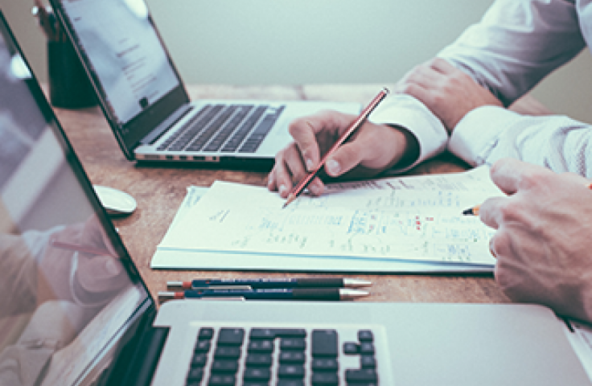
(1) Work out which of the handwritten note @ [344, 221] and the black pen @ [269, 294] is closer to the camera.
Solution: The black pen sits closer.
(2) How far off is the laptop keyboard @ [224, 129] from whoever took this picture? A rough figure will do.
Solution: That's 62 centimetres.
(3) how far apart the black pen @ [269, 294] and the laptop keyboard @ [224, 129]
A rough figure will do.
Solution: They're about 29 centimetres apart.
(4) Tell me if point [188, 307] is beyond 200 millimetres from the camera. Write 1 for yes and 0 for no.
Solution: 1
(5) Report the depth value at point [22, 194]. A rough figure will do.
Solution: It's roughly 30 centimetres from the lens.
